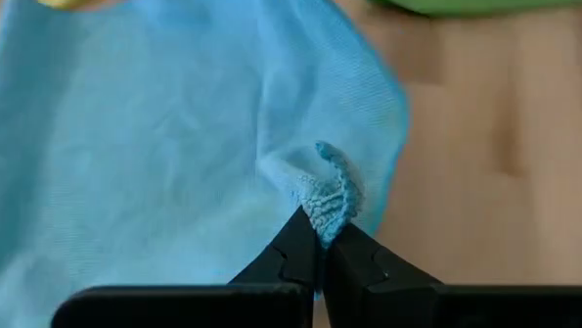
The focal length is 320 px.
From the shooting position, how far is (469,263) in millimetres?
186

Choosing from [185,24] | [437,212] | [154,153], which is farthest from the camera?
[185,24]

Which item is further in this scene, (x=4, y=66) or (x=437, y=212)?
(x=4, y=66)

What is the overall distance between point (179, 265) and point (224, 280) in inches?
1.32

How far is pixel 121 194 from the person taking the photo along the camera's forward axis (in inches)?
8.73

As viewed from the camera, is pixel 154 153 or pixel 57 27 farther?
pixel 57 27

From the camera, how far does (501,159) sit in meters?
0.20

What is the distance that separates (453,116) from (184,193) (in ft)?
0.63

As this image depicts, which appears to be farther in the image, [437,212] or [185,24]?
[185,24]

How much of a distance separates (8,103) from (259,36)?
200 millimetres

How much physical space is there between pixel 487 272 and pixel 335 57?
0.16 meters

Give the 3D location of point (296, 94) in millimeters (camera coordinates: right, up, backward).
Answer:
(4, 48, -218)

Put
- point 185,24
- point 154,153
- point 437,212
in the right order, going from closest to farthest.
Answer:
point 437,212, point 154,153, point 185,24

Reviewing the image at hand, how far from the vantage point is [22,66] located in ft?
0.82

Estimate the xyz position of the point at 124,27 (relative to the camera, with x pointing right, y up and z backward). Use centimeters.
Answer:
(-14.2, 11.6, -26.8)

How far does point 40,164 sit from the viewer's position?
0.774 ft

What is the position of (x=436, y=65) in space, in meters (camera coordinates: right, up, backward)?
(0.107, 0.072, -0.231)

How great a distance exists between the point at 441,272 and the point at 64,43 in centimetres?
33.8

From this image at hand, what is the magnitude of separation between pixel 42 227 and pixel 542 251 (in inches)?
12.77

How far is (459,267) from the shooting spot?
7.31 inches

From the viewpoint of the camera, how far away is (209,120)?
229 mm

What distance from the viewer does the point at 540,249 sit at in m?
0.18

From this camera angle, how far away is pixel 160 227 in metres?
0.21
